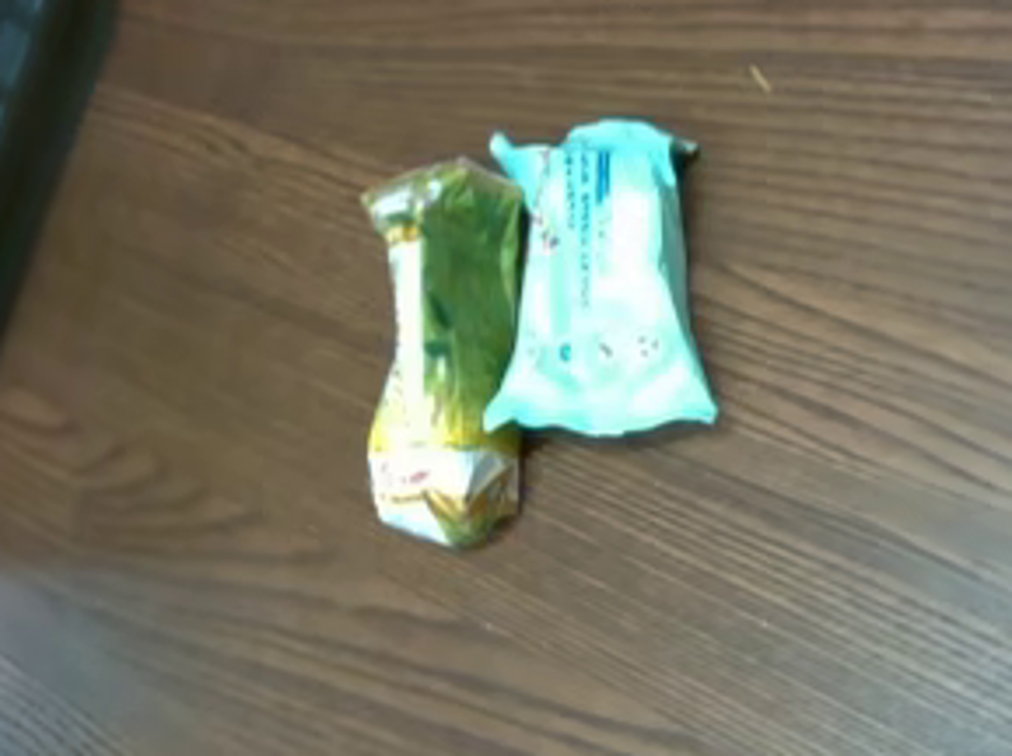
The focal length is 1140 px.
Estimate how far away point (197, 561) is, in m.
0.511
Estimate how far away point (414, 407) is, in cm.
40.8
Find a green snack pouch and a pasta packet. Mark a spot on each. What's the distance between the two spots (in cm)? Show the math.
Green snack pouch: at (604, 376), depth ≈ 40.1 cm
Pasta packet: at (449, 208), depth ≈ 40.6 cm
Offset in the image plane ≈ 8.3 cm
Depth offset = 40.6 − 40.1 = 0.5 cm
Distance = √(offset in the image plane² + depth offset²) = √(8.3² + 0.5²) = 8.3 cm
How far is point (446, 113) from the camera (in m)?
0.484
